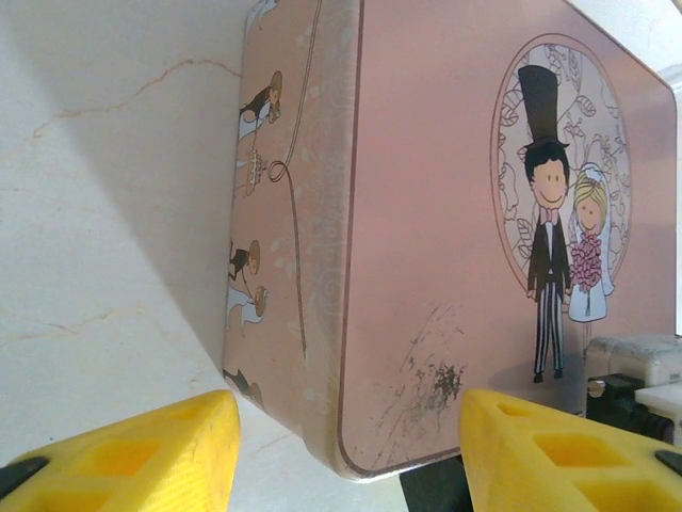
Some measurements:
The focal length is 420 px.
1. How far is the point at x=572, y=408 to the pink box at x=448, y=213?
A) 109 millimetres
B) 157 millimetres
A) 109 millimetres
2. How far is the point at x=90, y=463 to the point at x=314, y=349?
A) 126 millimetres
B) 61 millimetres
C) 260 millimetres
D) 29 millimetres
B) 61 millimetres
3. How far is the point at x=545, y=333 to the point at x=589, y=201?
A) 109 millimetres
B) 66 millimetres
B) 66 millimetres
